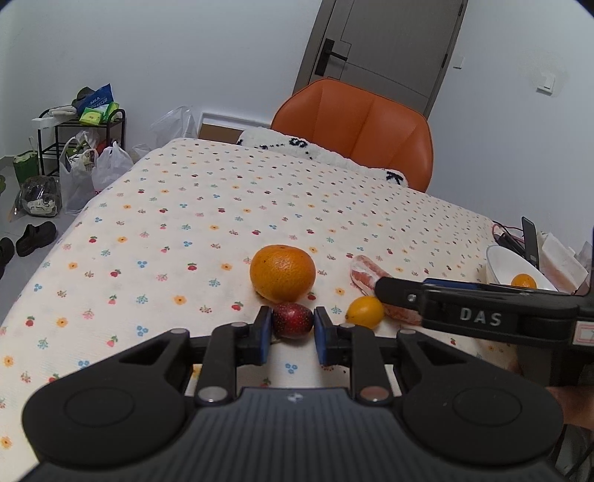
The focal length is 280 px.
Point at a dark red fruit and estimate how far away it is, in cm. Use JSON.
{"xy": [292, 320], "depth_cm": 14.7}
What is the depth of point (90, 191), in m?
1.136
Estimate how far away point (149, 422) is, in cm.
4.5
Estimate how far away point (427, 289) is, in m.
0.141
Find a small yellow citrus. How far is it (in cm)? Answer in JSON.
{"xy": [365, 310], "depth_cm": 18.0}
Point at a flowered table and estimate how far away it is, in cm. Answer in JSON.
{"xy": [185, 221], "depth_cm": 22.8}
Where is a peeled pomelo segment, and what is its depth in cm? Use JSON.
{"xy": [367, 271], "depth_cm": 21.7}
